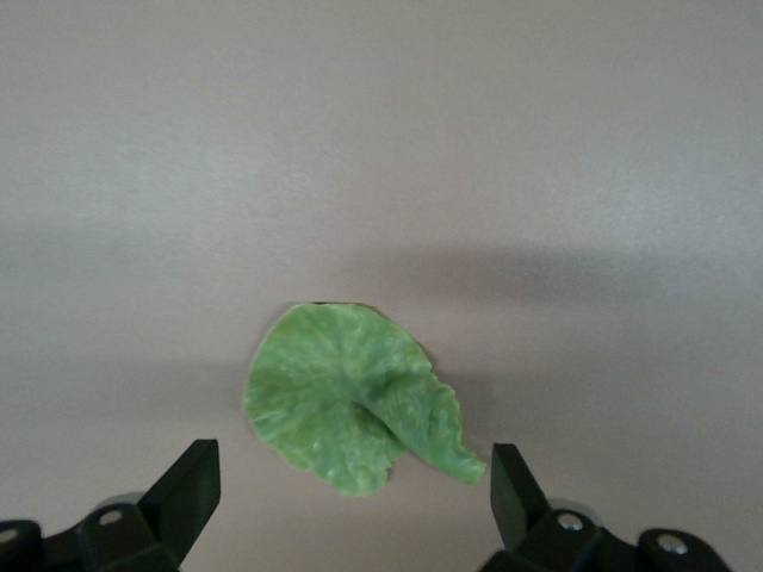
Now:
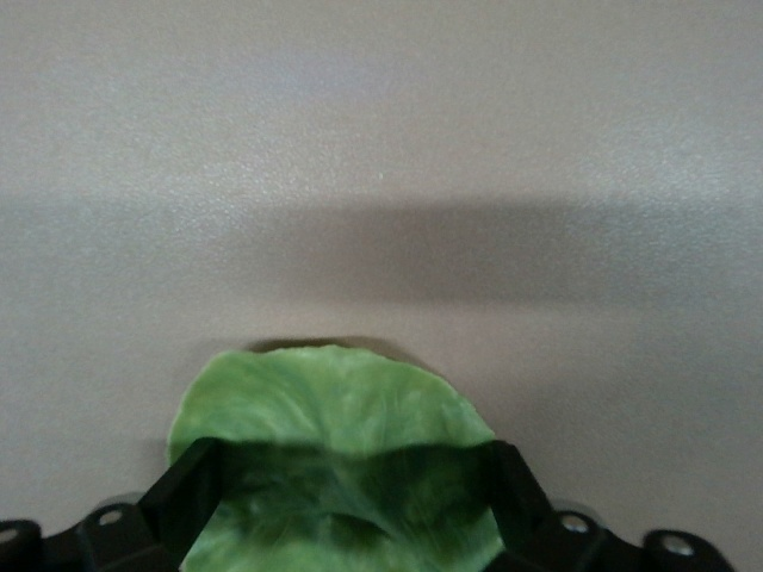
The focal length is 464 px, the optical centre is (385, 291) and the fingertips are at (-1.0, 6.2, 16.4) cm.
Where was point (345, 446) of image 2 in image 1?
[352, 360]
